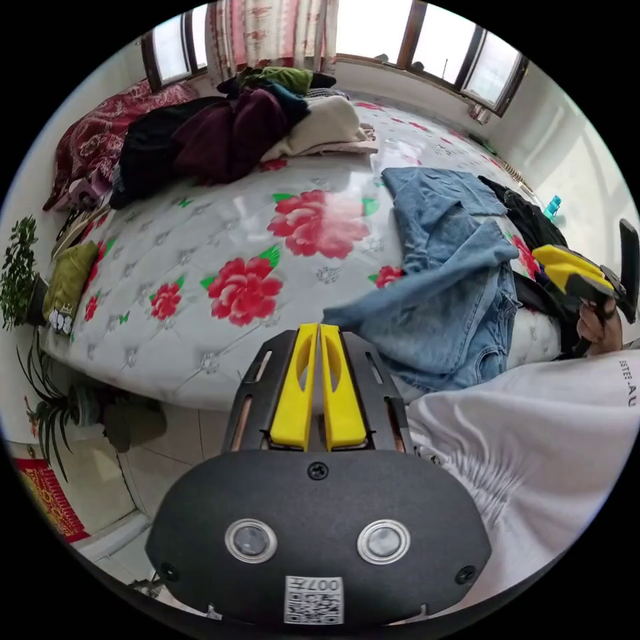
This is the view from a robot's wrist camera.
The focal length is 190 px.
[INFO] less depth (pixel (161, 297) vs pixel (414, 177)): pixel (161, 297)
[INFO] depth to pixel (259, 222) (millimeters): 325
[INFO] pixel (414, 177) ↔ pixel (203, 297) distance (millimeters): 545
